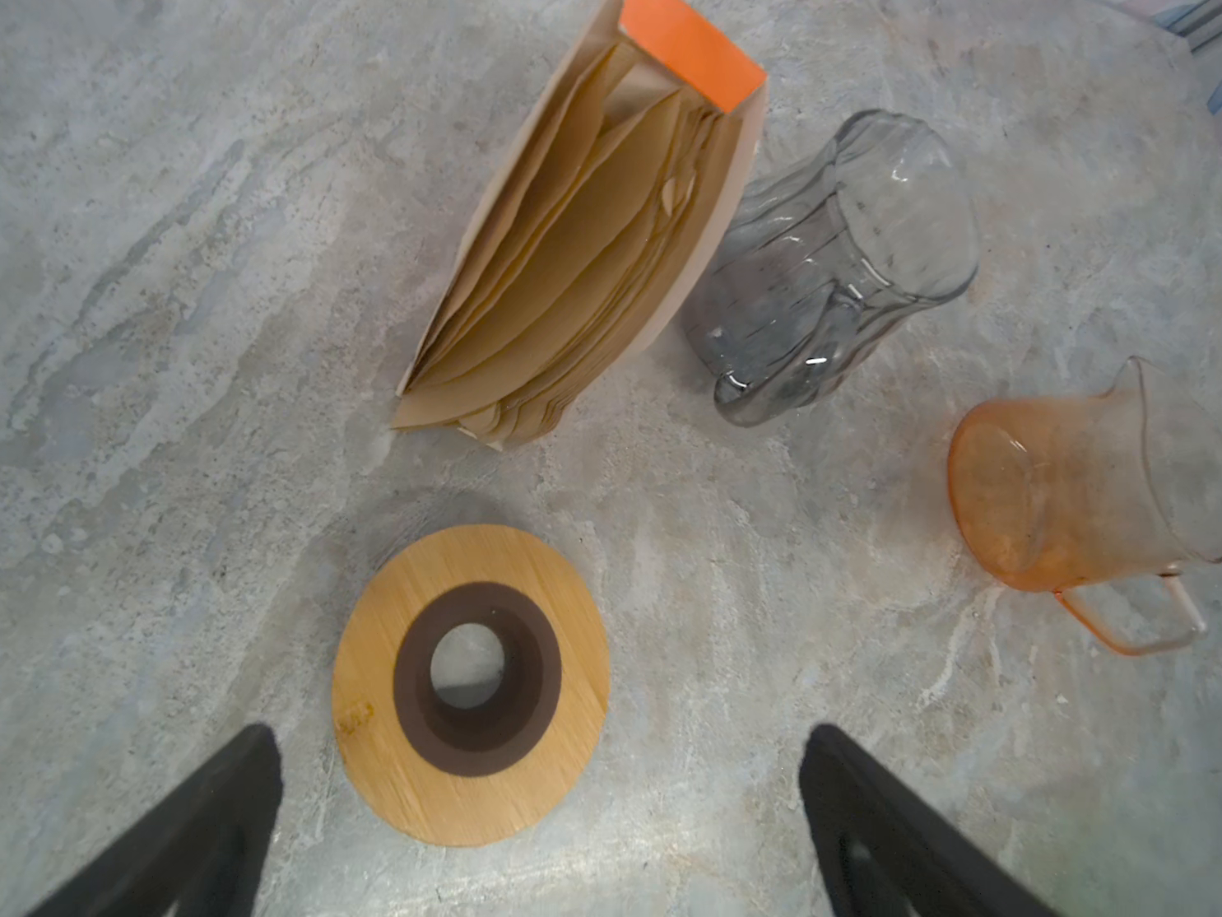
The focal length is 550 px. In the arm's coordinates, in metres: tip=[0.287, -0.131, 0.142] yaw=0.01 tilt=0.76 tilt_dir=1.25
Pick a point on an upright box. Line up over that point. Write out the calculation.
Upright box: pixel (694, 41)
Where the gripper would land: (439, 657)
Gap right in the picture ≈ 0.055 m
Gap up in the picture ≈ 0.177 m
Picture right, in the arm's axes = (cos(yaw), sin(yaw)) = (cos(0.01), sin(0.01)) = (1.000, 0.010)
Picture up, in the arm's axes = (-sin(yaw), cos(yaw)) = (-0.010, 1.000)
Move = gap right × picture right + gap up × picture up = 0.055 × (1.000, 0.010) + 0.177 × (-0.010, 1.000) = (0.053, 0.178) m
Goal = tip + move = (0.287, -0.131) + (0.053, 0.178) = (0.340, 0.047) m
Length of the move = √(0.053² + 0.178²) = 0.186 m
Lined up to begin with (within 0.02 m)? 0.186 ≥ 0.02, so no
